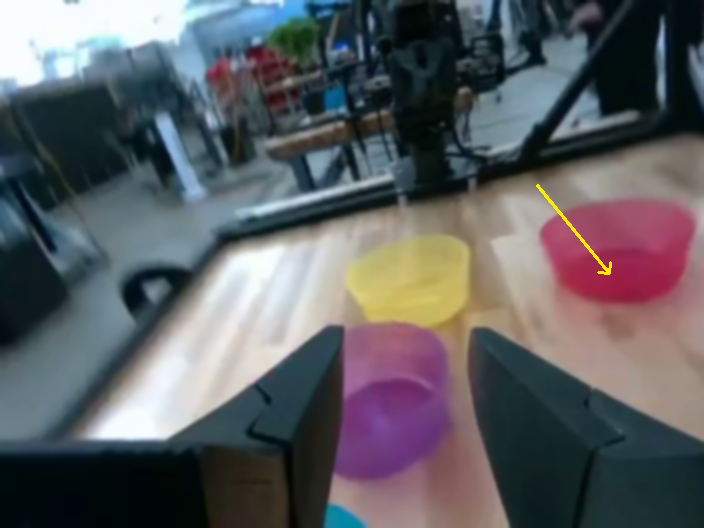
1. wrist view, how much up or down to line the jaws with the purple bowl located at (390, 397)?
Down by 16 centimeters.
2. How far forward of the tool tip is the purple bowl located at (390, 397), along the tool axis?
Approx. 21 centimeters.
